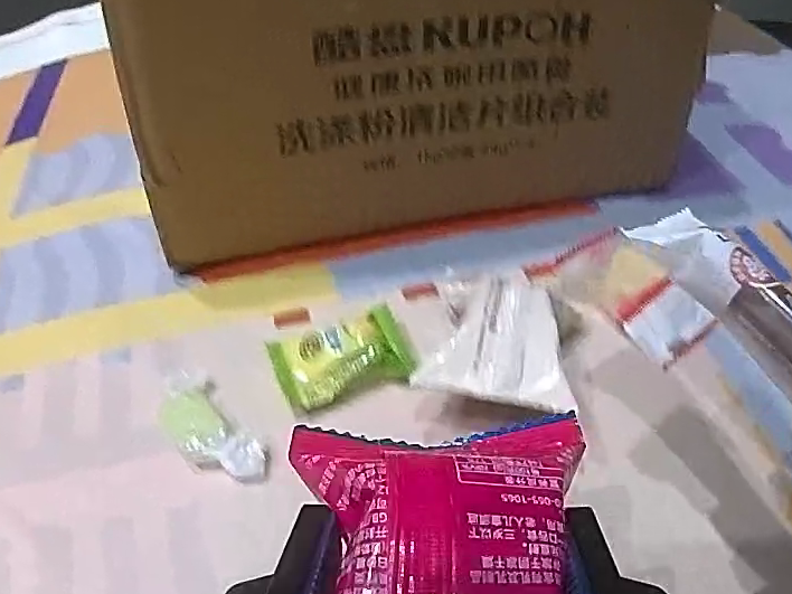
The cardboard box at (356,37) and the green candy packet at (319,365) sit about 4.4 inches from each other.
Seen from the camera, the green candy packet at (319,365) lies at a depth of 8.9 inches.
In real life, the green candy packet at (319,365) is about 1.8 inches long.
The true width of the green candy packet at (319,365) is 0.9 inches.
